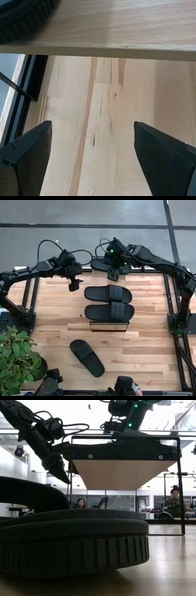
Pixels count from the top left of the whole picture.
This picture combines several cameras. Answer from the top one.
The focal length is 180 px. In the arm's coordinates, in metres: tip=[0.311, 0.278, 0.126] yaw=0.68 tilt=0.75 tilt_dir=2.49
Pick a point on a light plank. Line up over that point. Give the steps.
Light plank: at (138, 27)
Going straight down, the gripper lands at: (109, 150)
Gap right in the image ≈ 0.033 m
Gap up in the image ≈ 0.068 m
Image right, in the arm's axes = (cos(yaw), sin(yaw)) = (cos(0.68), sin(0.68)) = (0.778, 0.629)
Image up, in the arm's axes = (-sin(yaw), cos(yaw)) = (-0.629, 0.778)
Move = gap right * image right + gap up * image up = 0.033 * (0.778, 0.629) + 0.068 * (-0.629, 0.778) = (-0.017, 0.074) m
Target = tip + move = (0.311, 0.278) + (-0.017, 0.074) = (0.294, 0.352) m
Length of the move = sqrt((-0.017)^2 + 0.074^2) = 0.076 m
Lined up to begin with (within 0.02 m)? 0.076 >= 0.02, so no
